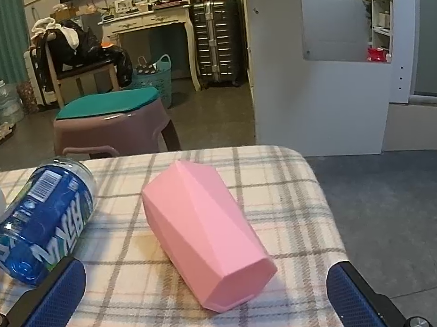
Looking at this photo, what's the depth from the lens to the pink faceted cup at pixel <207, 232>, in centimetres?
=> 16.8 cm.
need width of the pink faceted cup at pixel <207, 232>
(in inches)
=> 2.2 in.
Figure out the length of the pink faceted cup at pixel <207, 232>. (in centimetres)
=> 10.6 cm.
